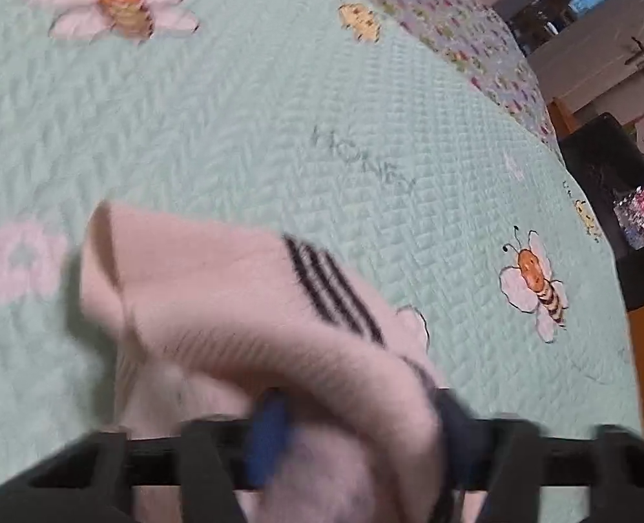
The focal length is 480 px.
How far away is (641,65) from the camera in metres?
1.956

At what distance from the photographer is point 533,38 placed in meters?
3.645

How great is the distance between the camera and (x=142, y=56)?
34.2 centimetres

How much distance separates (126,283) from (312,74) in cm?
34.7

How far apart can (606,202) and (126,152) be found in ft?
5.397

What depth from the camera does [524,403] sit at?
16.92 inches

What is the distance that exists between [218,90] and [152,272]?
0.724 feet

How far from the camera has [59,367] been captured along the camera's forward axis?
0.688 ft

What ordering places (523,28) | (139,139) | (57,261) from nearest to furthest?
(57,261), (139,139), (523,28)

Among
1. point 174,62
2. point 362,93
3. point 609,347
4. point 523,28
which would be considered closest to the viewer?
point 174,62

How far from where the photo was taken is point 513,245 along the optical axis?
0.577m

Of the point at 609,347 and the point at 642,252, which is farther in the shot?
the point at 642,252

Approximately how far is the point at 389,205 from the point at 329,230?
9.4 centimetres

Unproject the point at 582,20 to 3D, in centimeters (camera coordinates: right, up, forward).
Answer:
(171.1, 165.6, 258.4)

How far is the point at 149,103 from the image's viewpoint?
326 mm

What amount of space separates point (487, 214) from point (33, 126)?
503 millimetres

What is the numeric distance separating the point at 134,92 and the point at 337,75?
0.855 ft

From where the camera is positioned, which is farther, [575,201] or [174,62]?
[575,201]

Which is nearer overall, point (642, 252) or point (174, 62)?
point (174, 62)

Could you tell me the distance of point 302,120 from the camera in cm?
42.9

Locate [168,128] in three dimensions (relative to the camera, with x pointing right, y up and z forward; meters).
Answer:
(-0.112, 0.097, 0.326)

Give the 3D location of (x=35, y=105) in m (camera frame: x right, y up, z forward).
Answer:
(-0.190, 0.103, 0.263)

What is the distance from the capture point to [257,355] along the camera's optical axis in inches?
5.76
